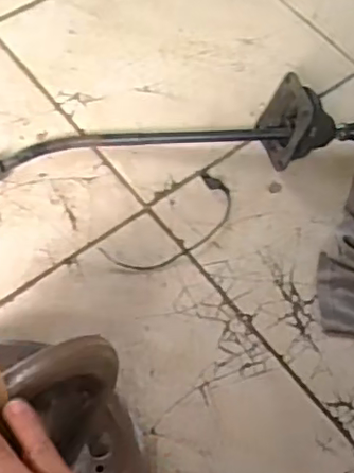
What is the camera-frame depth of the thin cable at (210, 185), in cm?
83.8
